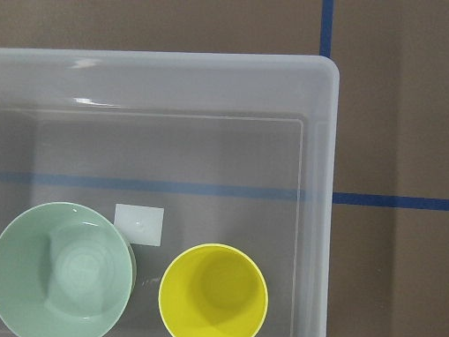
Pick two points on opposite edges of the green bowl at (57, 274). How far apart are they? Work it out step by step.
Physical size ~ 12.1 cm
Opposite edges: (1, 234), (118, 318)
Size in pixels = sqrt((118 - 1)**2 + (318 - 234)**2) = 144 px
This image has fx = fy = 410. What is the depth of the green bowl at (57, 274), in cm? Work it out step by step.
Distance from the camera = focal length * physical size / size in pixels = 410 * 12.1 / 144 = 34.5 cm
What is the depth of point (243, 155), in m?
0.37
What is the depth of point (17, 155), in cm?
38.3
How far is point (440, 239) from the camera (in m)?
0.36
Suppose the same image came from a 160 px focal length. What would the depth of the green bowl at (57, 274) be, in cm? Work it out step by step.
Distance from the camera = focal length * physical size / size in pixels = 160 * 12.1 / 144 = 13.4 cm
